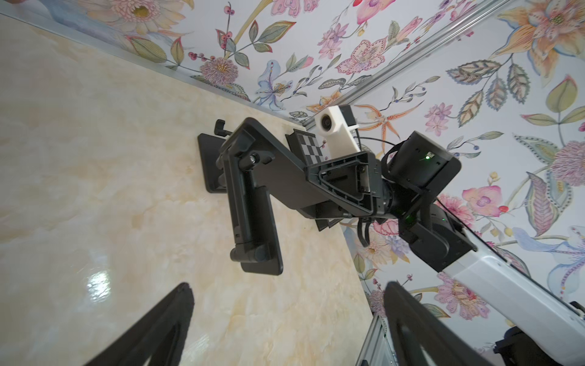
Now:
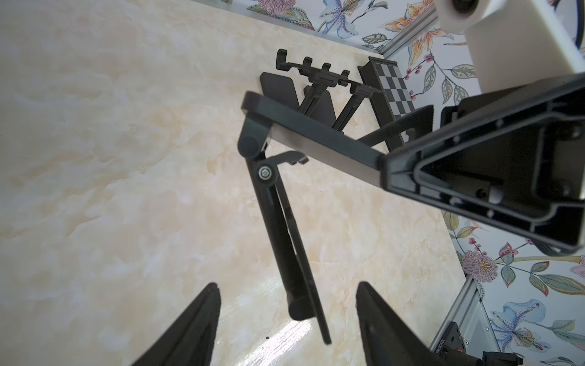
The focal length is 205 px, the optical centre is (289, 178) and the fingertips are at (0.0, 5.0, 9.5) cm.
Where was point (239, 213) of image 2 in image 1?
[164, 271]
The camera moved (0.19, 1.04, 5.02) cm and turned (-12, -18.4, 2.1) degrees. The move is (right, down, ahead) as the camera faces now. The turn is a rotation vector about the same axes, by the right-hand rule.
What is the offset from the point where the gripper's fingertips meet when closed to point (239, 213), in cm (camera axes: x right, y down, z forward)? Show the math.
Match in image 1: (164, 271)
Lens distortion: small, but non-square pixels can throw off triangulation
Depth by eye ≈ 28.6 cm
Right of the camera ≈ -6.9 cm
Down from the camera ≈ 4.6 cm
Offset = (right, down, depth) − fingertips = (-6.9, 4.6, 28.6) − (0.0, 5.0, 9.5) = (-6.9, -0.4, 19.1) cm
If I closed now, would that point be between the fingertips? no
